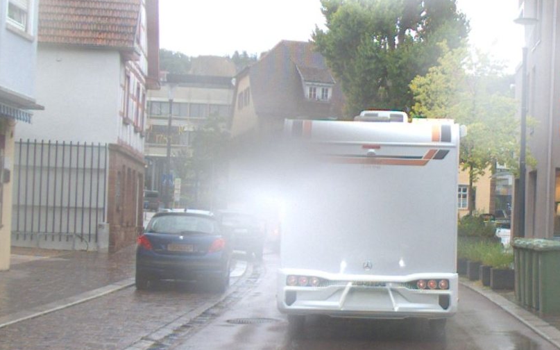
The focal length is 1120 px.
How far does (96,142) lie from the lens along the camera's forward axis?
3407 cm

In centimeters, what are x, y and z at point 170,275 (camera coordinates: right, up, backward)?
(-208, -183, -2179)

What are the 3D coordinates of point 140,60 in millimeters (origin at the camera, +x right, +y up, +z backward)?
(-4292, 3394, -35666)

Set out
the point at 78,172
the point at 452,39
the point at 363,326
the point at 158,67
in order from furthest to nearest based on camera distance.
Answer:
1. the point at 158,67
2. the point at 452,39
3. the point at 78,172
4. the point at 363,326

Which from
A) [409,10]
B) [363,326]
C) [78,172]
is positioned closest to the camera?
[363,326]

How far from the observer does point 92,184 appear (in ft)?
112

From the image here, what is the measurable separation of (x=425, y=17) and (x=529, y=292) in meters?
22.8

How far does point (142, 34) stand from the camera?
39324 mm

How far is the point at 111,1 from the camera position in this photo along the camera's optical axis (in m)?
35.7

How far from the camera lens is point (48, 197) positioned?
33.9 m

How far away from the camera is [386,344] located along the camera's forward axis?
15226mm

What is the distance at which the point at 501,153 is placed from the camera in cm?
2949

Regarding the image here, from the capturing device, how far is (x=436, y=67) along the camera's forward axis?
30.8 meters

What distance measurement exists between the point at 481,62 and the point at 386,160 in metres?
17.5

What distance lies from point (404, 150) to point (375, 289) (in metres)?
1.64

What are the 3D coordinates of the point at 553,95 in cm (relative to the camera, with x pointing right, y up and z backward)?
(934, 260, -3773)

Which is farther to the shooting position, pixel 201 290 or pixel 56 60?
pixel 56 60

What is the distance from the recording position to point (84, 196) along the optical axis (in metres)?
34.0

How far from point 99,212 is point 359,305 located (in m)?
21.5

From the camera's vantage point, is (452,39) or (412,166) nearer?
(412,166)

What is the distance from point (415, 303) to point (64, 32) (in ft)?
75.4

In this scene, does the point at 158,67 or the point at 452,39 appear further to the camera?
the point at 158,67

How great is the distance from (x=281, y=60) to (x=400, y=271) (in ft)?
222
